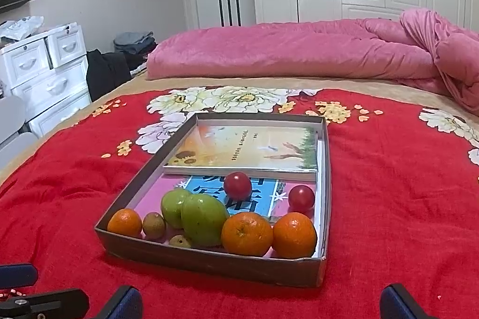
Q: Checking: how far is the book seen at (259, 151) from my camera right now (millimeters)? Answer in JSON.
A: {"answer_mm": 399}
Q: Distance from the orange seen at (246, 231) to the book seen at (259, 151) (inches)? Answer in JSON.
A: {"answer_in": 7.9}
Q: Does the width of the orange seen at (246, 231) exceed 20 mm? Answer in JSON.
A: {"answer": true}
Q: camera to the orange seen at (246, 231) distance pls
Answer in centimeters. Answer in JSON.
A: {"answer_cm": 22.2}
